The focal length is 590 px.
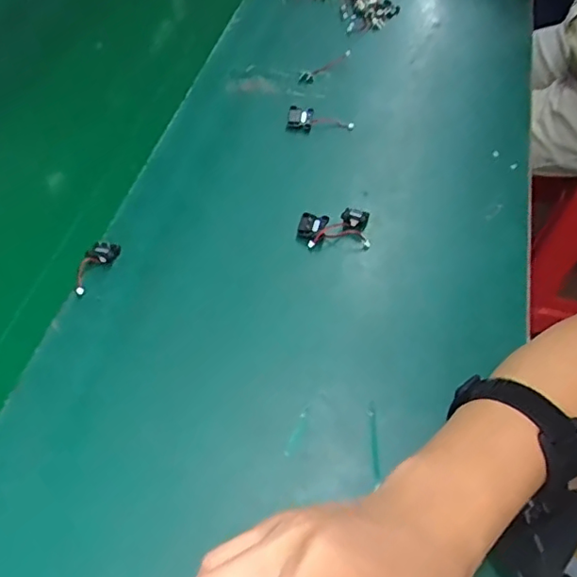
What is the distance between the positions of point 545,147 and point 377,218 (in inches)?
37.95

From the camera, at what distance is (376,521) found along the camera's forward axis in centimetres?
24.0

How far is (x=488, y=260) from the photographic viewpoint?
46.1 cm

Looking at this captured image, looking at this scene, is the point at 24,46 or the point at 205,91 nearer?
the point at 205,91

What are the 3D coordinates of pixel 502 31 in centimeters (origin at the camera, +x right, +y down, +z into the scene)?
(27.0, -32.3, 73.7)

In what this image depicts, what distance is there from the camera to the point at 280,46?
0.665 metres

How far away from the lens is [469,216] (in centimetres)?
50.9

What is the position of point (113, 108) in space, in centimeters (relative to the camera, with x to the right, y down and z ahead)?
(-17.6, -18.1, 58.8)

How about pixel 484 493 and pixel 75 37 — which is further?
pixel 75 37

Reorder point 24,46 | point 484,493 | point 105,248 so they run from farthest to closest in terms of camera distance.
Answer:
point 24,46
point 105,248
point 484,493

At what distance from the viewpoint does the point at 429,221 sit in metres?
0.501

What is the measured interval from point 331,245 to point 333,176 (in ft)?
0.280

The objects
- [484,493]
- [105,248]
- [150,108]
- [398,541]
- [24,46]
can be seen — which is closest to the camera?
[398,541]

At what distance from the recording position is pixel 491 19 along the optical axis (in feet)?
2.497

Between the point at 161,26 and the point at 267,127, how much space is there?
0.754ft

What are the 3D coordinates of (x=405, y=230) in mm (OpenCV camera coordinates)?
(99, -49, 494)

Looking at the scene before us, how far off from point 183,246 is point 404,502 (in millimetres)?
298

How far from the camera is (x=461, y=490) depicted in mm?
270

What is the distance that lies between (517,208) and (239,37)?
1.174ft

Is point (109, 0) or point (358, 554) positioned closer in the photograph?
point (358, 554)

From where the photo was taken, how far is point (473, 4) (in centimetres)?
80.4

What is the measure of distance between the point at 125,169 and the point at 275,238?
0.570 feet

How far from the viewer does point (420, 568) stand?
0.732 feet
